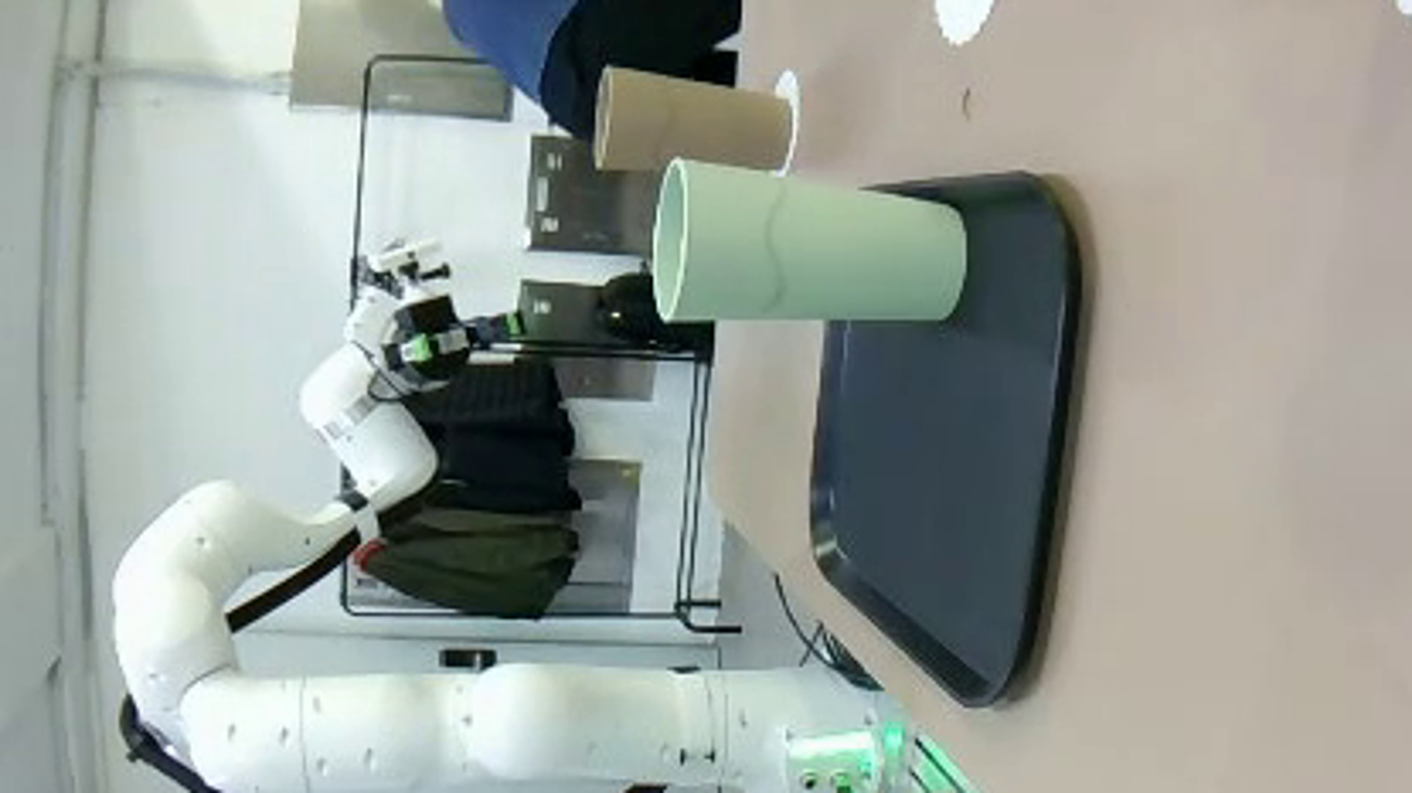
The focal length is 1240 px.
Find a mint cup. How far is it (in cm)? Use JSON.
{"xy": [757, 246], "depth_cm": 60.5}
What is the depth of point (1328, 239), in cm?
36.2
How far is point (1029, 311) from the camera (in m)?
0.56
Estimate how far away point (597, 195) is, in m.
4.23
